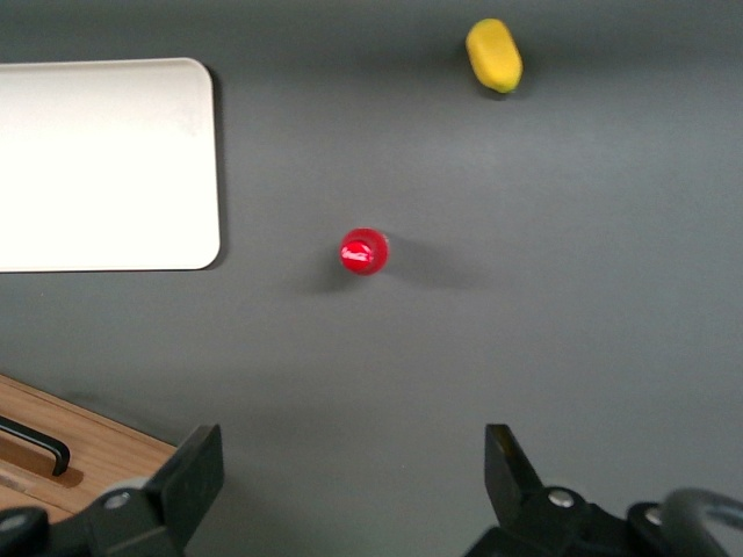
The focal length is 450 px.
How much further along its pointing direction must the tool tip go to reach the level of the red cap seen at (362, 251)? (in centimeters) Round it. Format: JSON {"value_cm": 34}
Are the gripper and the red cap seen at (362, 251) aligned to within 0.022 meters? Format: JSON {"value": false}
